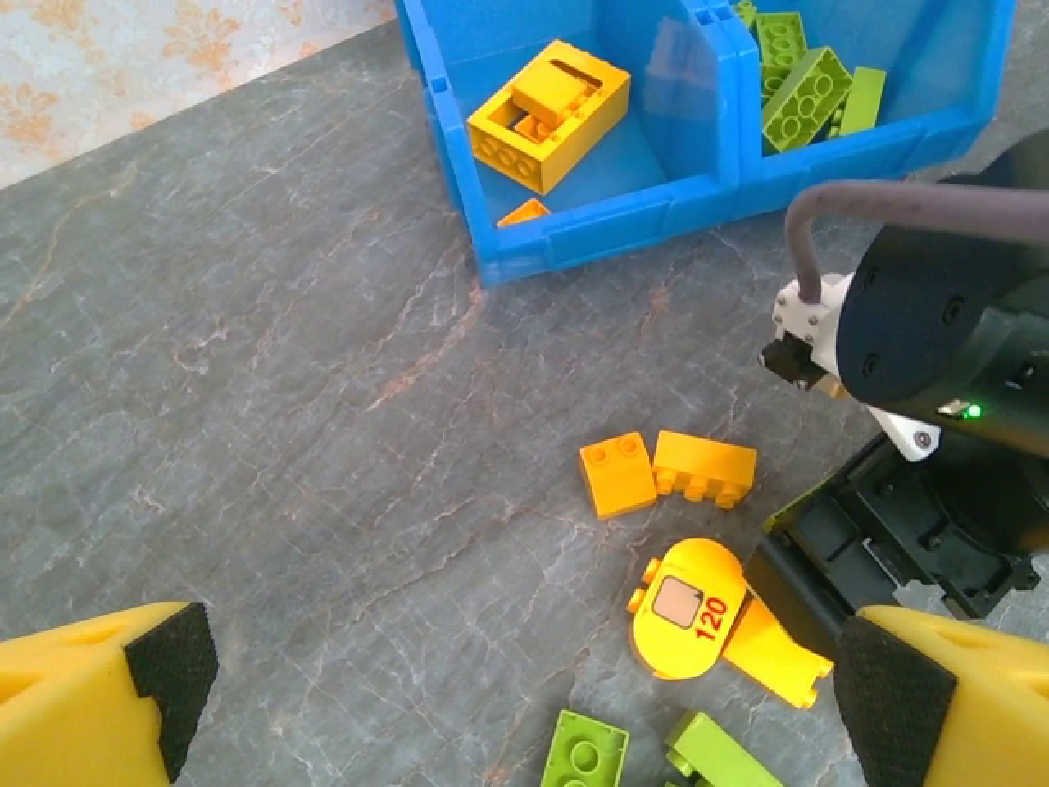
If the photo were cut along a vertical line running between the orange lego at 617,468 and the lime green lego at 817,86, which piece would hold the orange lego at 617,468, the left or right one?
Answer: Left
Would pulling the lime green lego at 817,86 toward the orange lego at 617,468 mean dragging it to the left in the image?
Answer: Yes
